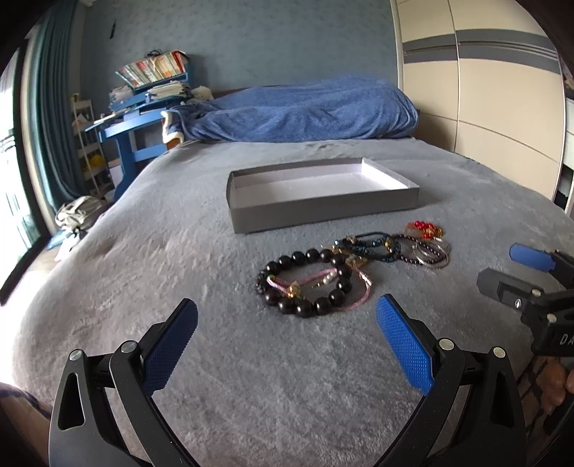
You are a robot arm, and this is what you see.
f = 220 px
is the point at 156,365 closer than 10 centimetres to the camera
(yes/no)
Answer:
yes
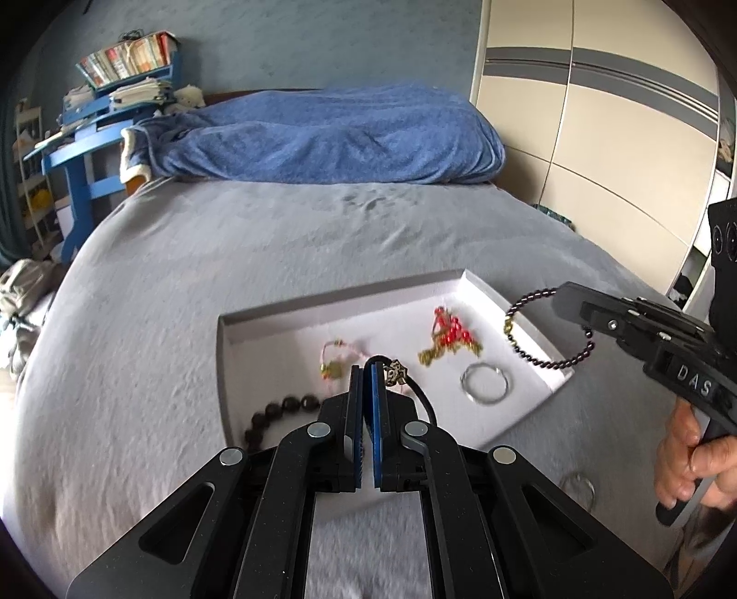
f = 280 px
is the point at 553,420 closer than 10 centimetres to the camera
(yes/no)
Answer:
no
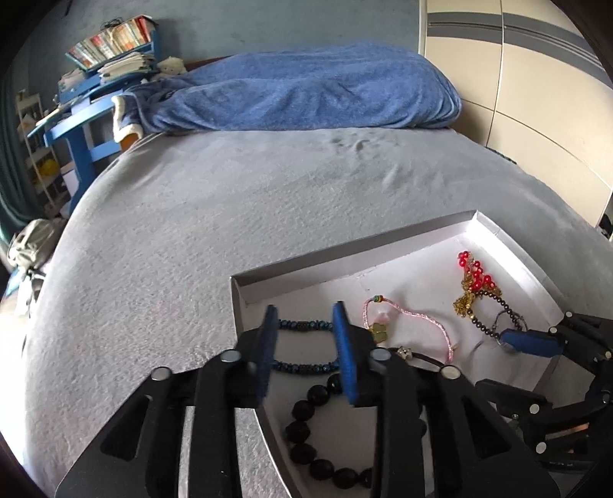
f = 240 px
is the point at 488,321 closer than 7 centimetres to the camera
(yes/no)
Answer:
no
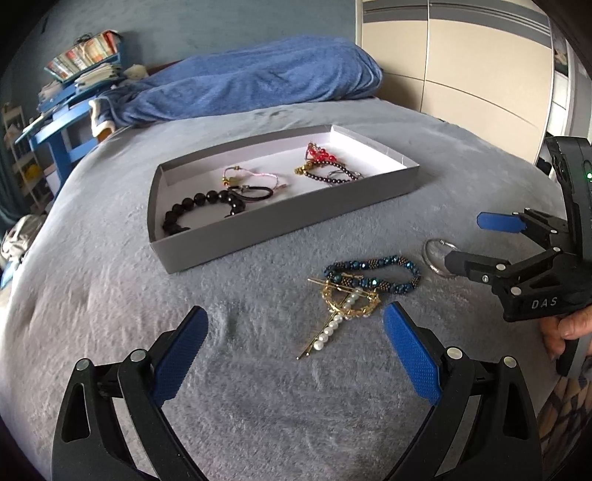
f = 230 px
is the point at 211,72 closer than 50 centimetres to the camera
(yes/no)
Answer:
no
